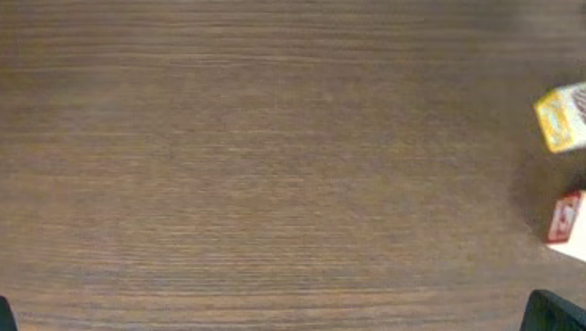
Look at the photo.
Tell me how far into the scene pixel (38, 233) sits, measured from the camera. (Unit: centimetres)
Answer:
31.4 cm
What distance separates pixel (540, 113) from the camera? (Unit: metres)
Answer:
0.307 m
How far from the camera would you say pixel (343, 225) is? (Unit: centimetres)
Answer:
30.6 cm
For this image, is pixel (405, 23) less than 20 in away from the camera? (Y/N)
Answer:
Y
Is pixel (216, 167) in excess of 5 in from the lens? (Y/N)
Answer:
Y
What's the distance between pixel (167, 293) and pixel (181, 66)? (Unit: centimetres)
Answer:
14.2 cm
